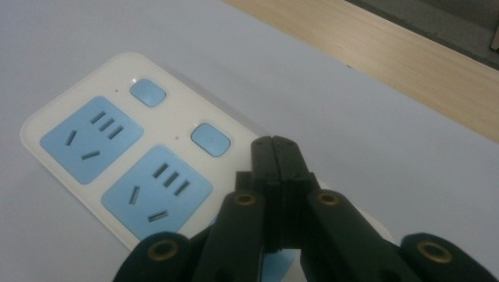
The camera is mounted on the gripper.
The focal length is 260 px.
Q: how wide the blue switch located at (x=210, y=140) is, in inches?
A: Maybe 0.5 inches.
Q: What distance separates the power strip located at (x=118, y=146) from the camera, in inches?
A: That's 4.6 inches.
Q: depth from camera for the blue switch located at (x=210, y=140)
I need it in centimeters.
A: Roughly 11.9 centimeters.
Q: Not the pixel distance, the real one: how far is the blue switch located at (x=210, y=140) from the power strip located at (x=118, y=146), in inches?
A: 1.6 inches
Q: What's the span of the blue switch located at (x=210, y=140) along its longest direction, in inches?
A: Estimated 0.7 inches.
